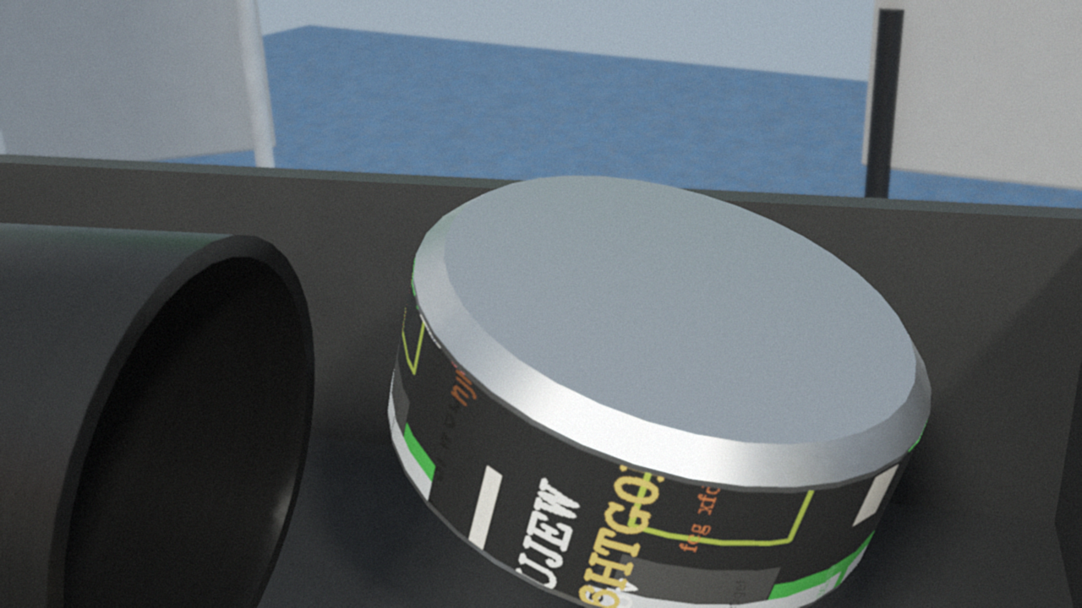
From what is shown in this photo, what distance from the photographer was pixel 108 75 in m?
1.712

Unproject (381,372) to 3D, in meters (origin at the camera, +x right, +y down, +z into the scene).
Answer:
(-0.040, 0.018, 0.296)

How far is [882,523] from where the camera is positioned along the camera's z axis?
0.870 feet

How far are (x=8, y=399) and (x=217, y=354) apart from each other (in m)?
0.058

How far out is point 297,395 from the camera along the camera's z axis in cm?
19.1

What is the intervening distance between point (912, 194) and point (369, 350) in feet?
10.415

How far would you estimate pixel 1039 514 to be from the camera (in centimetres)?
26.4

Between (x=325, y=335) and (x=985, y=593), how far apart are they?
0.165m

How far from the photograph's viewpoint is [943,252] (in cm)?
24.6

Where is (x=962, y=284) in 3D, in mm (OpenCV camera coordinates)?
(89, -4, 248)

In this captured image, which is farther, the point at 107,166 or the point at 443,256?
the point at 107,166

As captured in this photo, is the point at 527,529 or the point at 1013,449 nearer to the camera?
the point at 527,529

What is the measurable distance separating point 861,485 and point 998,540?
0.371 feet

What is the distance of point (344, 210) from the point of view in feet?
0.921

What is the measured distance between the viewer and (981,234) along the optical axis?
24.2cm

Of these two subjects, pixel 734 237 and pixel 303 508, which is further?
pixel 303 508

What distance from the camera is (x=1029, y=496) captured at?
263 millimetres

